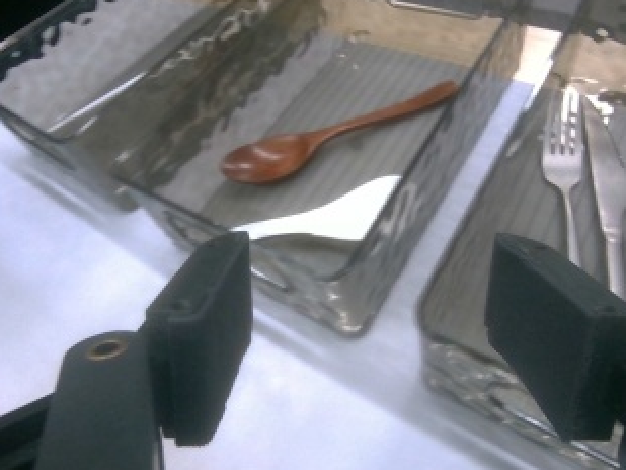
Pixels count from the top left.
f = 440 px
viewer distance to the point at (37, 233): 33.8 cm
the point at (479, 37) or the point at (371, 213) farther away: The point at (479, 37)
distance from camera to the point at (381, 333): 24.1 cm
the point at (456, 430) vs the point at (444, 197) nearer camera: The point at (456, 430)
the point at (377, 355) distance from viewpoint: 23.5 cm
